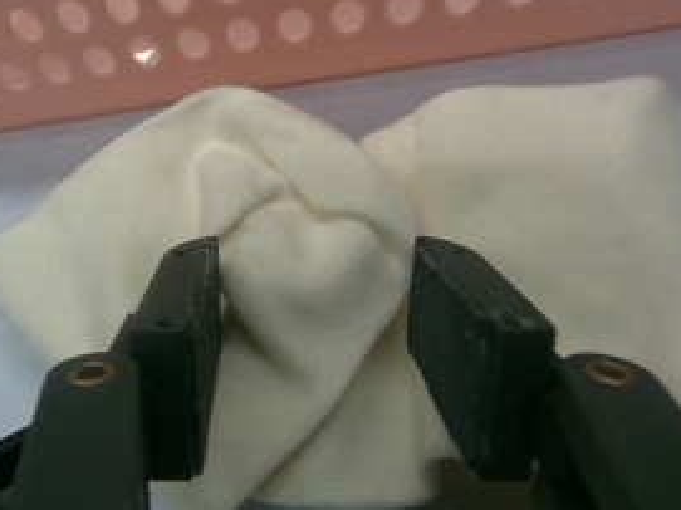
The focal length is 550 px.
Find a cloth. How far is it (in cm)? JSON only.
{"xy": [539, 174], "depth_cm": 9.8}
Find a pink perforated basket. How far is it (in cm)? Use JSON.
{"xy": [21, 38], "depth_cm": 15.8}
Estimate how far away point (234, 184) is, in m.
0.102
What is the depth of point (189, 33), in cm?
15.4
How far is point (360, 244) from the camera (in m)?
0.093
